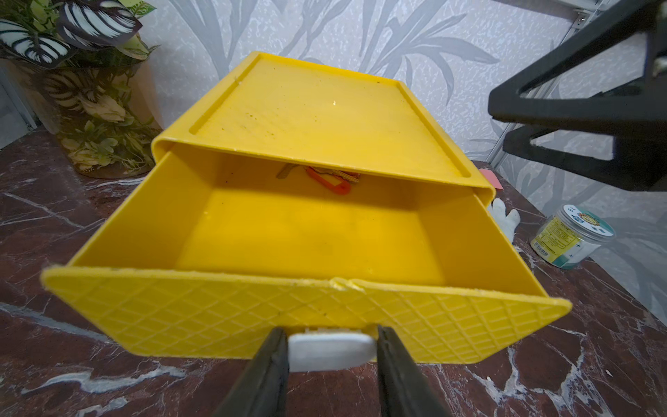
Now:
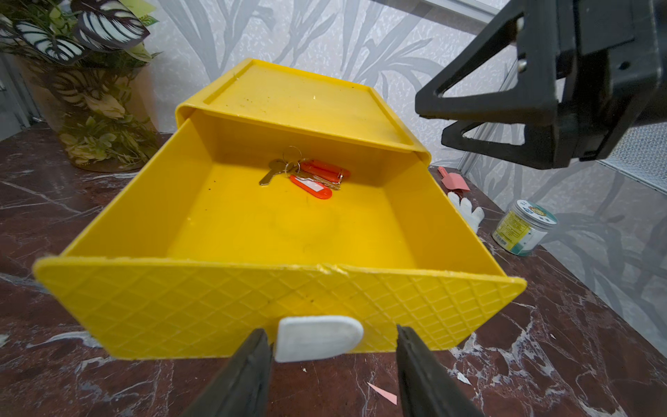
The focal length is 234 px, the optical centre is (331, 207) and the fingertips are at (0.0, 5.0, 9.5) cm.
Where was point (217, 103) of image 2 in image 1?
[210, 126]
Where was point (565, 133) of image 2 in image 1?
out of view
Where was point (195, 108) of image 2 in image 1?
[175, 142]
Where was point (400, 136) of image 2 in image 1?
[449, 159]
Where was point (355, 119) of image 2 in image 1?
[387, 133]
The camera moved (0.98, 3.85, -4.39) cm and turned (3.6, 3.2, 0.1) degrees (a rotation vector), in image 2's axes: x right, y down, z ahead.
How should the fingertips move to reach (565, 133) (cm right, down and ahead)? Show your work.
In image 1: out of view, so can't triangulate
Estimated depth ~ 13.4 cm
Right of the camera ~ 13.4 cm
Down from the camera ~ -4.0 cm
Offset = (right, down, depth) - fingertips = (13.4, -4.0, 13.4) - (0.0, 5.0, 9.5) = (13.4, -9.0, 3.9) cm
Between the fingers? no
